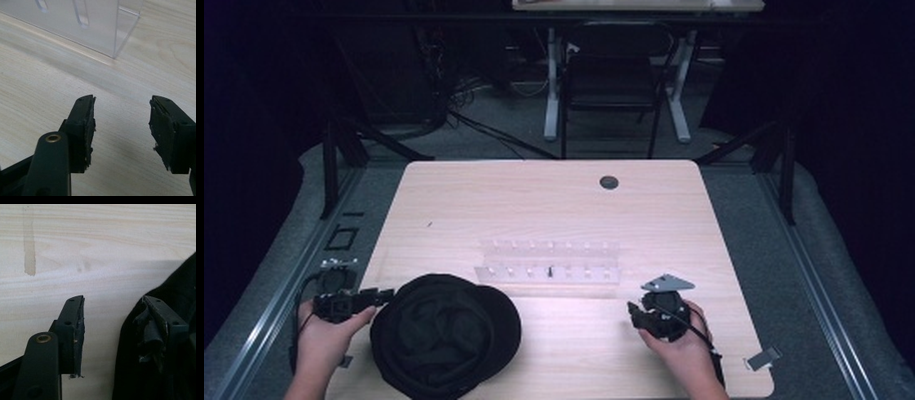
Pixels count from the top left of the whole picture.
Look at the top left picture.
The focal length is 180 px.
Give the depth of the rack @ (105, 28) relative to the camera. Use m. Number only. 0.137
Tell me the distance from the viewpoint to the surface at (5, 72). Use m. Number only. 0.163
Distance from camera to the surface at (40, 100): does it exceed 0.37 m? No.
